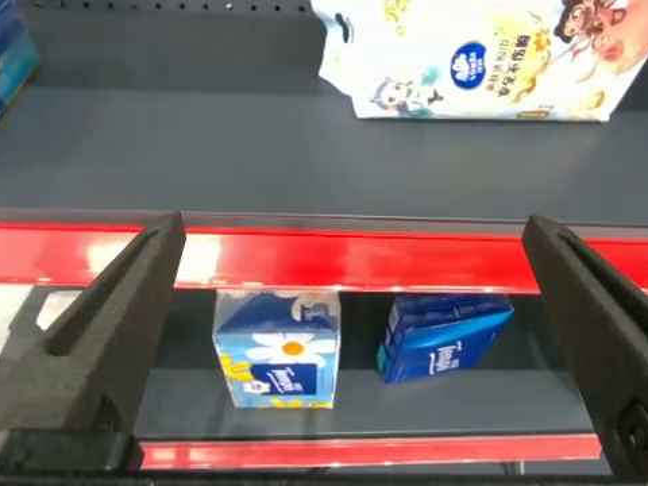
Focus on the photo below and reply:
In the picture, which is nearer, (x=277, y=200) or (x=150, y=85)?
(x=277, y=200)

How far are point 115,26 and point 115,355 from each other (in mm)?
468

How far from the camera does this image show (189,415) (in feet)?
2.024

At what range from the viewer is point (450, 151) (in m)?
0.335

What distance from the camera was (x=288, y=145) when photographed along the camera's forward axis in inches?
12.96

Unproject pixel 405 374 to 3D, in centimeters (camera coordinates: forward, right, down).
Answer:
(63.6, 11.6, 18.8)

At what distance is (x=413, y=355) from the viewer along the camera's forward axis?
0.592 m

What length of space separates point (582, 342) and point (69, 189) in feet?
0.973

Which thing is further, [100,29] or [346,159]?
[100,29]

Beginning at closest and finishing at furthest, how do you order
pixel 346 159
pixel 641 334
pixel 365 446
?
1. pixel 641 334
2. pixel 346 159
3. pixel 365 446

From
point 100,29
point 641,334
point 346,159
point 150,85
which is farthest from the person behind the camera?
point 100,29

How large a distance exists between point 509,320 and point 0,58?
0.727 m

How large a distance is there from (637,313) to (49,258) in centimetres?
29.5

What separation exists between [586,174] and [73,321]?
34.6 cm

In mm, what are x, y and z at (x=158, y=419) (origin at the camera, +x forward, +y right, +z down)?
(612, -228, 244)

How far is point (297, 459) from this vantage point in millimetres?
609

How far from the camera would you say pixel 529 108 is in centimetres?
34.8

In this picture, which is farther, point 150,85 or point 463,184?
point 150,85

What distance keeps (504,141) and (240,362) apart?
0.361 meters

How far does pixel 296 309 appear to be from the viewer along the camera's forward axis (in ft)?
1.601

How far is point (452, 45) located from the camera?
0.307m

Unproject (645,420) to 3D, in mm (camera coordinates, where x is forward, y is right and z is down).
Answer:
(78, 56, 31)

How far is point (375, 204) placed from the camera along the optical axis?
292mm
